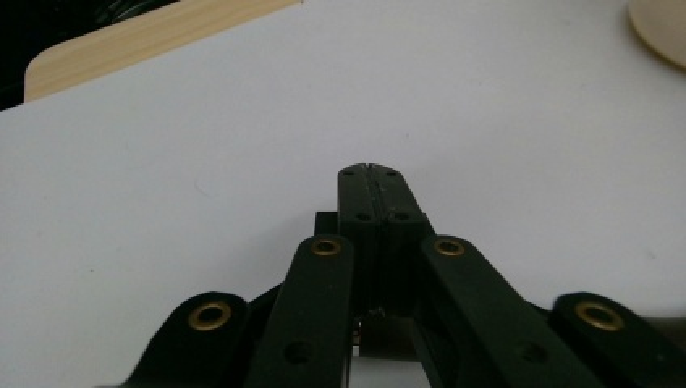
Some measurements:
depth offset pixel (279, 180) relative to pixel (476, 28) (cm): -3.9
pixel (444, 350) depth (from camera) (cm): 6.8
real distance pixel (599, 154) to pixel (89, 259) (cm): 22.7
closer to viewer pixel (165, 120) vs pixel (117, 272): pixel (117, 272)
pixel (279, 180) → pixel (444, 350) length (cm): 11.4
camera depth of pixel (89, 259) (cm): 15.3
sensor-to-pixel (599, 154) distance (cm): 15.0
